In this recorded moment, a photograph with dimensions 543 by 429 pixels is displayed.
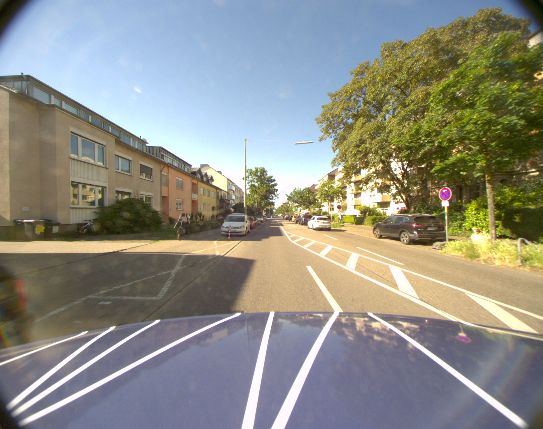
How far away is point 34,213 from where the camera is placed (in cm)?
1084

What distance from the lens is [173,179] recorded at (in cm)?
2571

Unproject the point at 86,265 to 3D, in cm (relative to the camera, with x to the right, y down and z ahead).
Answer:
(-603, 158, 619)

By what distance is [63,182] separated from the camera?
11.4m

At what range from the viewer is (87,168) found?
12997mm

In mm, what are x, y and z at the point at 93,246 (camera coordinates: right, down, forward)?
(-8936, 1464, 9512)

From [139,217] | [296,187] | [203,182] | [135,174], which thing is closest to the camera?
[139,217]

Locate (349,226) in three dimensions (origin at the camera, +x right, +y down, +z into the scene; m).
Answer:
(9.91, 1.33, 24.73)

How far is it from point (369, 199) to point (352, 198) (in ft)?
25.3

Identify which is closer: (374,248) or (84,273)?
(84,273)

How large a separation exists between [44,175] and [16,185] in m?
1.27

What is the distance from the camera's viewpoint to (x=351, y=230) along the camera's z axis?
1974 cm

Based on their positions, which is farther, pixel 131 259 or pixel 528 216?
pixel 528 216

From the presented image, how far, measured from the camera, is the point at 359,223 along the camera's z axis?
27.0 metres

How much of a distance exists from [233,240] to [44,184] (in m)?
11.3

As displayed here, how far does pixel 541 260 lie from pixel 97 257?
1449cm

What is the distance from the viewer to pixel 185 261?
23.0ft

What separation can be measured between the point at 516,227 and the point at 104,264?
1754 cm

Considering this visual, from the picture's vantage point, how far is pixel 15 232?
10.1m

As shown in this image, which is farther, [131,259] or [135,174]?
[135,174]

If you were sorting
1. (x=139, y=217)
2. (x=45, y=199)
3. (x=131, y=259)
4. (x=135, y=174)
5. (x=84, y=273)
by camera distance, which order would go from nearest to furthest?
(x=84, y=273) → (x=131, y=259) → (x=45, y=199) → (x=139, y=217) → (x=135, y=174)

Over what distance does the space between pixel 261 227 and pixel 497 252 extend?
2002cm

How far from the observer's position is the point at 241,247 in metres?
9.85
